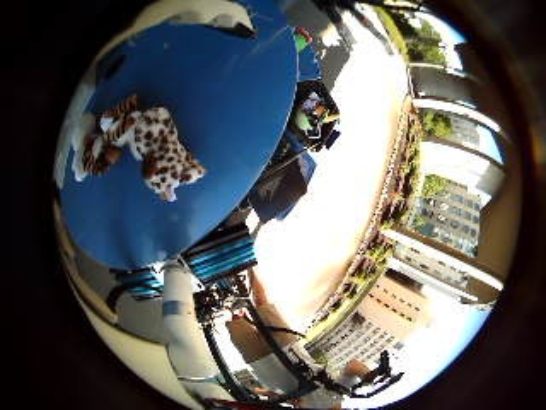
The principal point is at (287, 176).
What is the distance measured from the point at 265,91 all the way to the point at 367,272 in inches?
234.86

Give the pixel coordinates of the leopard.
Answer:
(166, 154)

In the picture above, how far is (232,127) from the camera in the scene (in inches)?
10.05

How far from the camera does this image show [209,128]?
0.23 m

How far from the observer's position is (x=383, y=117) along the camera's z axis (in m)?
2.48

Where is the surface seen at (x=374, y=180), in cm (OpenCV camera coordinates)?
(221.3, -21.6, 271.2)

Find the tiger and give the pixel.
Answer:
[111, 128]

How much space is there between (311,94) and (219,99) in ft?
3.34

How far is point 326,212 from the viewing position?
1.98 metres

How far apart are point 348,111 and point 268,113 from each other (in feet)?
6.75

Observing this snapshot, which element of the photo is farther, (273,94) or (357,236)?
(357,236)

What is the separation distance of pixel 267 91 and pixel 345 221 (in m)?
2.64

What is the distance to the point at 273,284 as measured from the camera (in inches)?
71.58

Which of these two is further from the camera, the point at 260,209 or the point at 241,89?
the point at 260,209

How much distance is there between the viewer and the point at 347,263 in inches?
124.46

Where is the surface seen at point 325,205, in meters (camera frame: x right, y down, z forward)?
(0.633, 0.260, 1.911)

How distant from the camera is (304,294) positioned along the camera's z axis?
2.45 m

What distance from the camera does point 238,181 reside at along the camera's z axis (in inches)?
11.72

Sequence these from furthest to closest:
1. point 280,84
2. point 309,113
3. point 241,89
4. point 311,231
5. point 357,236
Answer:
1. point 357,236
2. point 311,231
3. point 309,113
4. point 280,84
5. point 241,89
